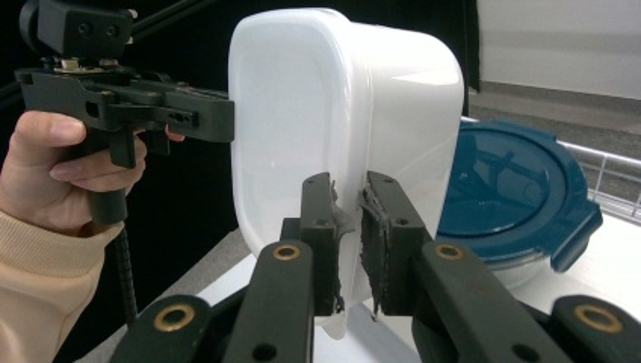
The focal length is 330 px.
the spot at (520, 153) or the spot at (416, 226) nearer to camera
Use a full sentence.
The nearer to the camera, of the spot at (520, 153) and the spot at (416, 226), is the spot at (416, 226).
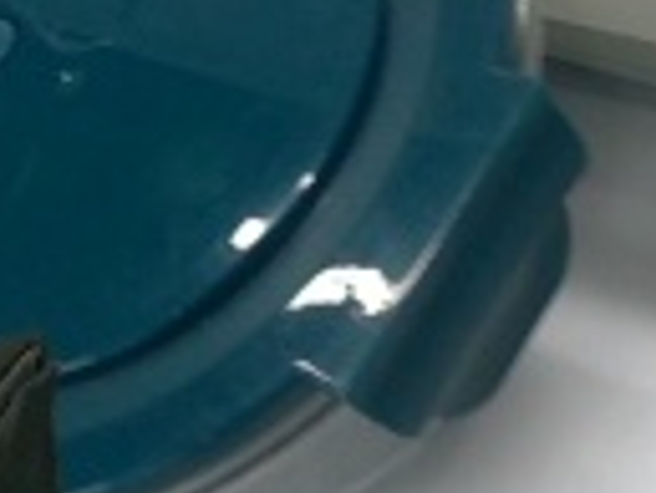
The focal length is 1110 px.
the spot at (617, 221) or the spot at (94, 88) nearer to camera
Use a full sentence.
The nearer to the camera, of the spot at (617, 221) and the spot at (94, 88), is the spot at (94, 88).
